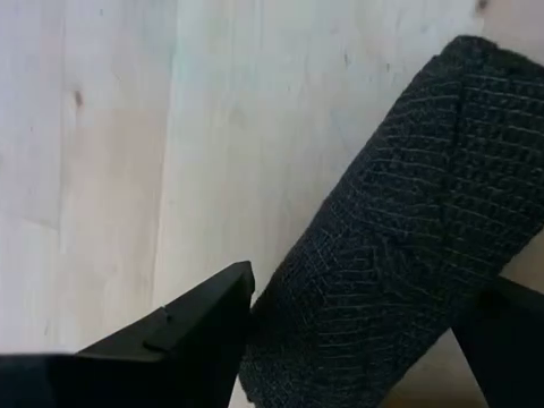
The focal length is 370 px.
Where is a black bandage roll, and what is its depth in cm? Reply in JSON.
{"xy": [431, 215], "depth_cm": 6.9}
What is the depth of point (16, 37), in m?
0.11
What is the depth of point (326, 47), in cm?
8.8
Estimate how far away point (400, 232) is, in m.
0.07
